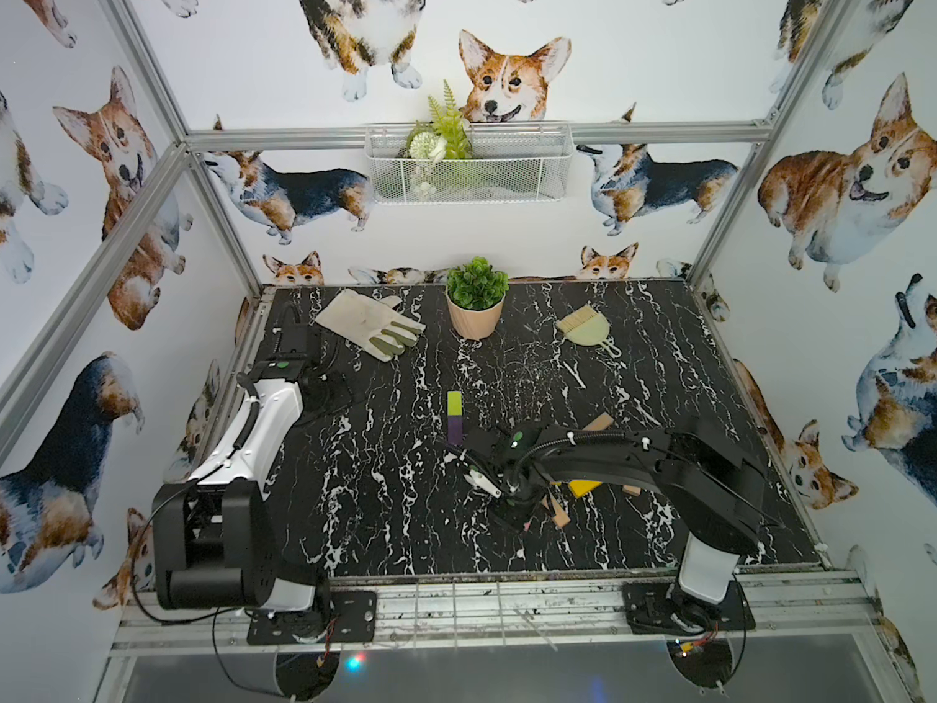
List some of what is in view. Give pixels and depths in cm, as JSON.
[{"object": "potted green plant", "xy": [476, 292], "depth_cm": 103.6}, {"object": "green dustpan brush", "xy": [589, 327], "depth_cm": 114.5}]
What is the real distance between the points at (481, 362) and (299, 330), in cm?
48.7
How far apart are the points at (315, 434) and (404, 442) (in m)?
0.186
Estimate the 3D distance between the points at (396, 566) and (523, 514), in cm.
24.7
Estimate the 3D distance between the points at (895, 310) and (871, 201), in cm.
18.5
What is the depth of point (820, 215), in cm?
86.4
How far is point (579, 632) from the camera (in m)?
0.747
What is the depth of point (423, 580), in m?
0.805
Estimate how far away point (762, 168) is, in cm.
99.5
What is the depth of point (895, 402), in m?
0.722
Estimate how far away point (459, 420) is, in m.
0.965
